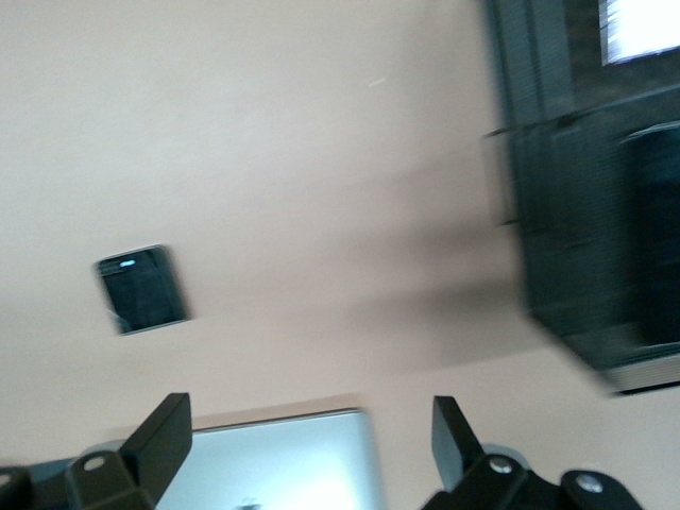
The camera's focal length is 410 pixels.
Horizontal alignment with the small square black phone at [138, 278] requires moving which way, left or right?
Answer: My answer: left.
How much do I need to move up or down, in my own frame, to center the gripper on the small square black phone at [138, 278]?
Answer: Looks like 6 mm up.
Distance the end effector must still advance to draw level with the small square black phone at [138, 278]?
Answer: The small square black phone at [138, 278] is 266 mm ahead.
